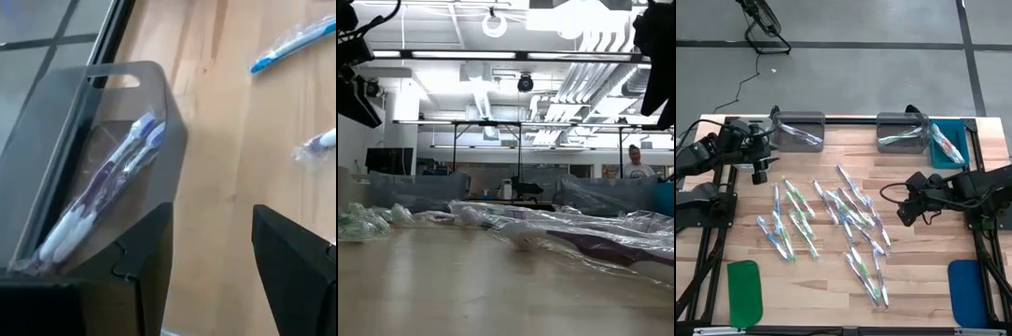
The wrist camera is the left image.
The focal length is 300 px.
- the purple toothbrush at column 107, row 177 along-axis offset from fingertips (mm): 182
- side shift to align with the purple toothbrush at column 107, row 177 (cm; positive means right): -9.1
